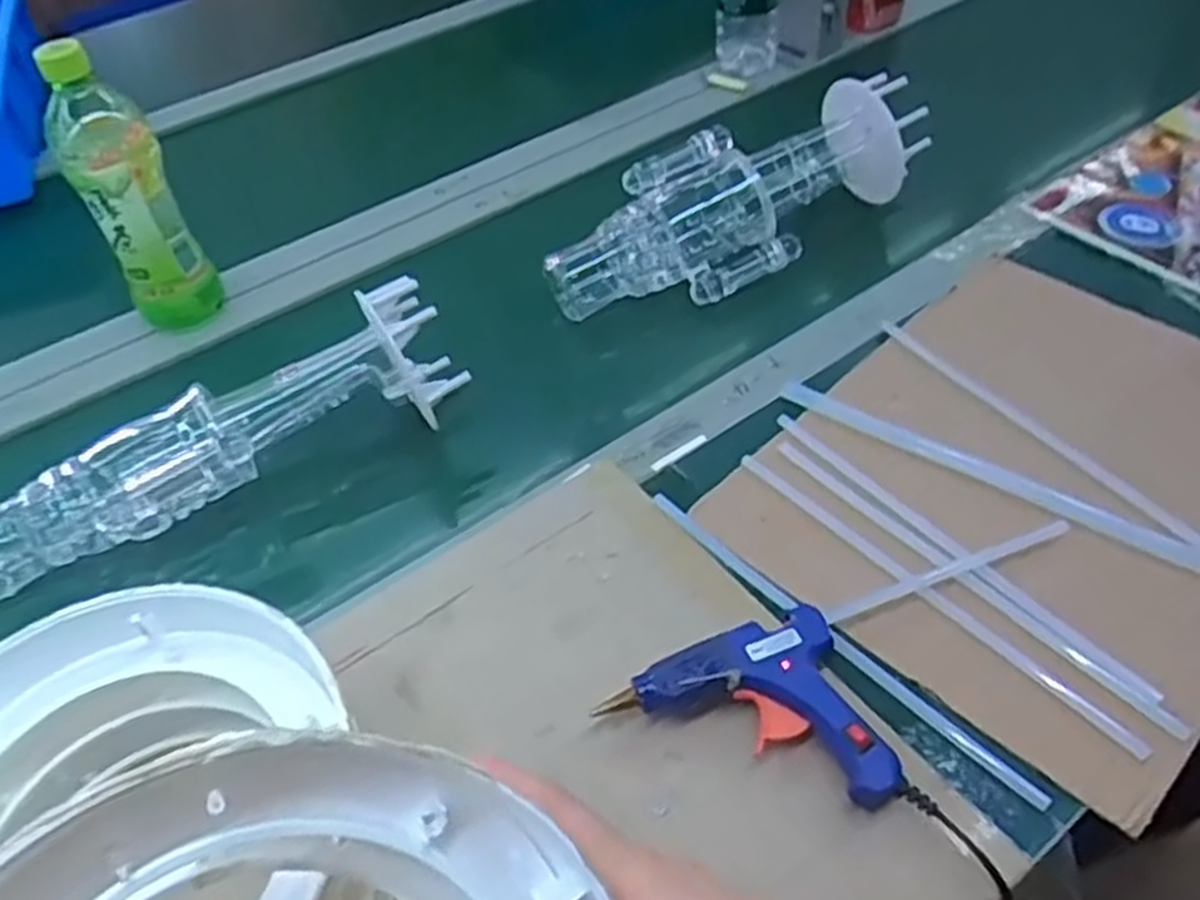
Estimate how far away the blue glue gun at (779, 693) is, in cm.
45.7
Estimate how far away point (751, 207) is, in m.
0.689
